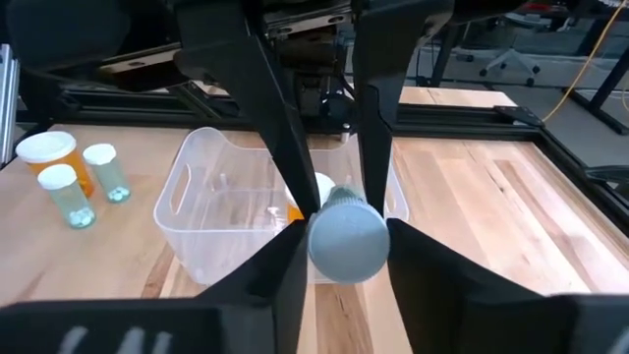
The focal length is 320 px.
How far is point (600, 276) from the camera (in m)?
0.313
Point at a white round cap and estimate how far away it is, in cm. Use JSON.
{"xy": [49, 146], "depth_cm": 30.0}
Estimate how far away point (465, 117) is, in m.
0.521
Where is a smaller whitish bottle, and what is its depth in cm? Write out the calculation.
Pixel: (99, 153)
Opposite edges: (94, 145), (123, 201)
Apparent size = √((123 − 94)² + (201 − 145)²) = 63 px
Real size ≈ 6.4 cm
Depth = focal length × real size ÷ apparent size = 320 × 6.4 ÷ 63 = 32.5 cm
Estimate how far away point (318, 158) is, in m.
0.415
